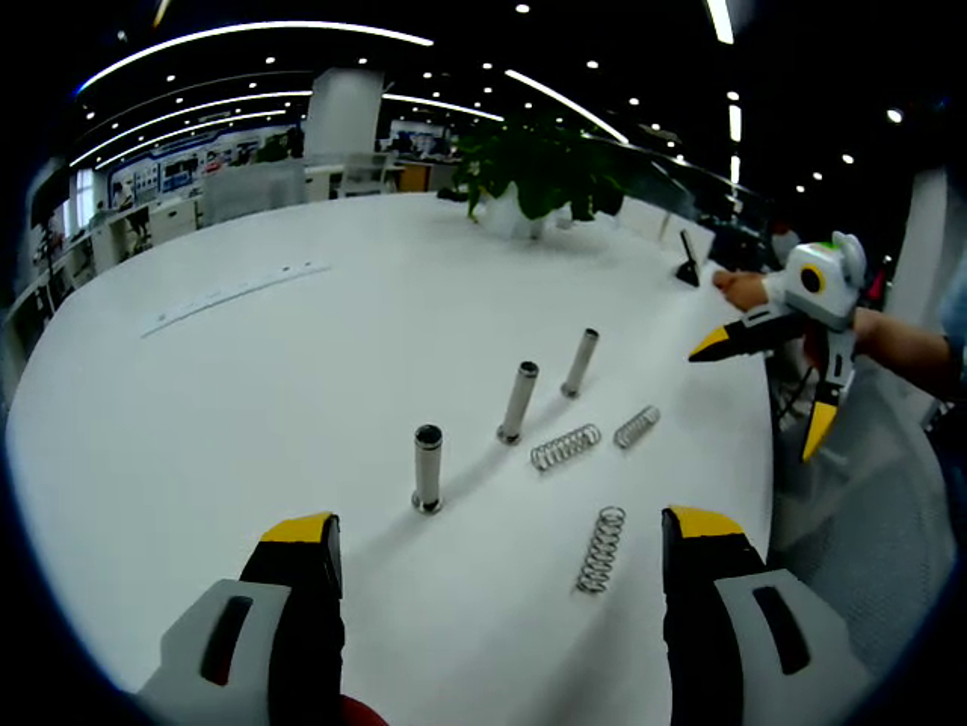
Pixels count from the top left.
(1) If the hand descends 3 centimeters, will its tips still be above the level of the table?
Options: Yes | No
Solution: Yes
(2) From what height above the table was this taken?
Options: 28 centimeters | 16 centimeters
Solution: 16 centimeters
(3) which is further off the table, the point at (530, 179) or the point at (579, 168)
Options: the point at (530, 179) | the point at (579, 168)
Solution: the point at (579, 168)
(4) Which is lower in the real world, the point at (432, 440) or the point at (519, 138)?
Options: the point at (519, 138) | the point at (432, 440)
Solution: the point at (432, 440)
